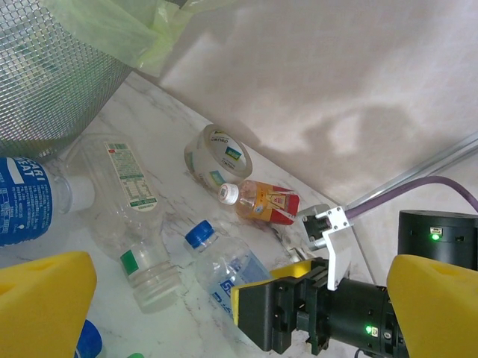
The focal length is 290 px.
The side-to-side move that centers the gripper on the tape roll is 3 centimetres to the left.
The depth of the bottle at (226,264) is 33 centimetres.
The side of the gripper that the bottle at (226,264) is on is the left.
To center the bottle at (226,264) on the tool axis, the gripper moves 2 centimetres to the left and 17 centimetres down.
